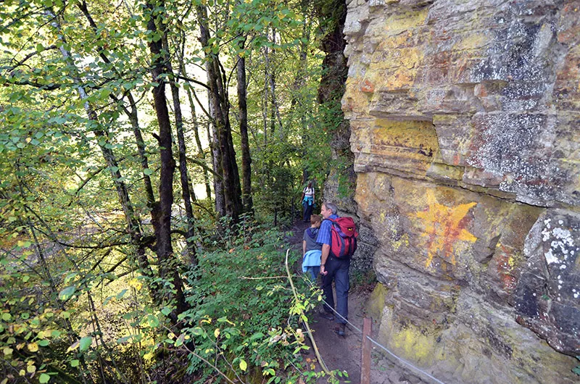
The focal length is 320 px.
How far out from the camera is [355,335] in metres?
6.20

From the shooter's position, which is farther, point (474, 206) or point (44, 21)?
point (44, 21)

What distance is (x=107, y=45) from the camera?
6289 mm

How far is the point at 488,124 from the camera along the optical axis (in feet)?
13.0

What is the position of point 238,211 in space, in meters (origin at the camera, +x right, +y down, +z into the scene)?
(-1.85, 0.69, 11.42)

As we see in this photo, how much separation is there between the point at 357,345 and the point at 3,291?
219 inches

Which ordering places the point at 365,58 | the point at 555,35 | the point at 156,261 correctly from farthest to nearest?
the point at 156,261, the point at 365,58, the point at 555,35

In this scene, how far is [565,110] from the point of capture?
10.8ft

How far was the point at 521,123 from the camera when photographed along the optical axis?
12.0 feet

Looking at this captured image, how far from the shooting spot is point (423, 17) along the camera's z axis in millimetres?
4730

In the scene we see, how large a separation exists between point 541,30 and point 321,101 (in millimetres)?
7105

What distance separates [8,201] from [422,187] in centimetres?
601

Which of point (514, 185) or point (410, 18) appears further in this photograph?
point (410, 18)

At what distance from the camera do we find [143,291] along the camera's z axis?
5820mm

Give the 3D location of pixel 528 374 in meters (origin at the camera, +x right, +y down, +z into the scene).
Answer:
(2.87, 2.20, 3.84)

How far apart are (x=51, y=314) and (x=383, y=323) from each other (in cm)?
495

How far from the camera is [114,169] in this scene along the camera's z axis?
455 cm

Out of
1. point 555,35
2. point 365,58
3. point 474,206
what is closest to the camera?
point 555,35

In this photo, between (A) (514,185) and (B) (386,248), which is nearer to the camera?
(A) (514,185)

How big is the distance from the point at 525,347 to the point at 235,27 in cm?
660

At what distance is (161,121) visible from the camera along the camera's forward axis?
7.36 m

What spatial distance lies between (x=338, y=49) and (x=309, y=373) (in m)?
8.41

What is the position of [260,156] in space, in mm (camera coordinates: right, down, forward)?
(-1339, -1604, 14562)
